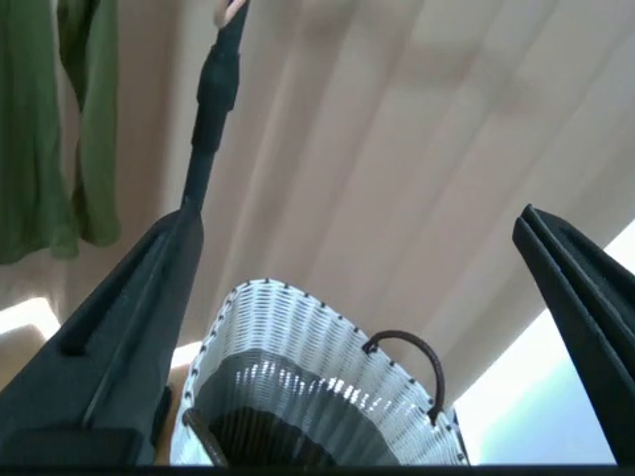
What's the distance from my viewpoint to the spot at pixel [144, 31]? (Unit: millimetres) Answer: approx. 609 millimetres
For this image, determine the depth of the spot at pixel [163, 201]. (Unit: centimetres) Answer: approx. 80.2 centimetres
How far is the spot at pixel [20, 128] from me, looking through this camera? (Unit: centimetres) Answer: approx. 59.7 centimetres
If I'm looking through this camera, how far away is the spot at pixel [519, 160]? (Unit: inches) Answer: approx. 27.5 inches
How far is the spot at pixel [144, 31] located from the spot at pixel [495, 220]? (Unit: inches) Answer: approx. 25.1 inches
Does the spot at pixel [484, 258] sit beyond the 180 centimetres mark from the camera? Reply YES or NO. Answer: NO
